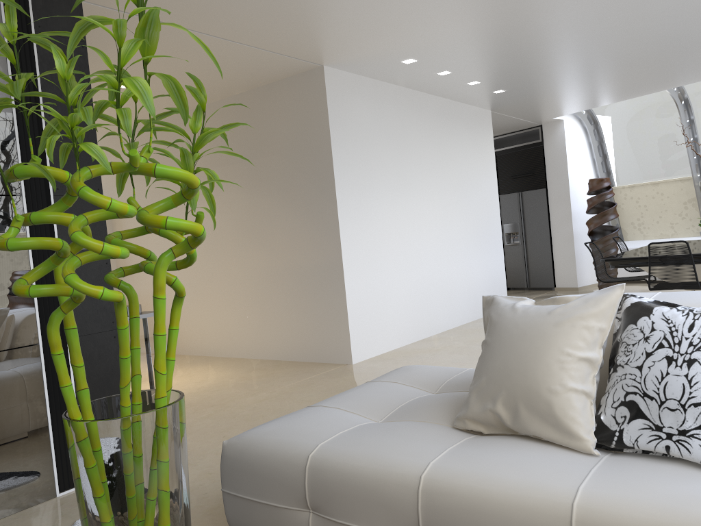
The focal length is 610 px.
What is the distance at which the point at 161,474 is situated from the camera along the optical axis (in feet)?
3.31

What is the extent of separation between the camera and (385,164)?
259 inches

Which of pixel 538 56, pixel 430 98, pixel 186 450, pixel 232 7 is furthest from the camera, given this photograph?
pixel 430 98

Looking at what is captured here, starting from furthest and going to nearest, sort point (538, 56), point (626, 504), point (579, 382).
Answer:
point (538, 56)
point (579, 382)
point (626, 504)

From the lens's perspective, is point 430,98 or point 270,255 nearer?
point 270,255

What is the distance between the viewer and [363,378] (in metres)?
5.28

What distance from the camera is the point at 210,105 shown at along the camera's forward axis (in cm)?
684

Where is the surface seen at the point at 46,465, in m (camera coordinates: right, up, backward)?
(-1.58, -1.05, -3.16)

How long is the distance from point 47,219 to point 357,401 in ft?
6.12

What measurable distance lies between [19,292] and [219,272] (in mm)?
6178

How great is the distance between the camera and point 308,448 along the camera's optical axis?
217 cm

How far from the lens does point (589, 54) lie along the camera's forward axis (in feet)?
20.8

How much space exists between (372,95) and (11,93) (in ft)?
18.4

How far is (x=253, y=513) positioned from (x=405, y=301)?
15.1 ft

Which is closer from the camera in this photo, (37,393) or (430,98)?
(37,393)

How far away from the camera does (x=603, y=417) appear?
1880 millimetres

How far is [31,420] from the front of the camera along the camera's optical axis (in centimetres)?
311

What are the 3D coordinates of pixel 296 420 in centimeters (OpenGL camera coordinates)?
(-22, -63, -245)

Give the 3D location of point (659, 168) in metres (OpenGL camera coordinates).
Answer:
(5.21, 1.59, -10.23)

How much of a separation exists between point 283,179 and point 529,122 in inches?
219

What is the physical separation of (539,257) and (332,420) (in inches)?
359

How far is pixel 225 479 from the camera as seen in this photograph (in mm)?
2371

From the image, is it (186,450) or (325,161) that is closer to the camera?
(186,450)
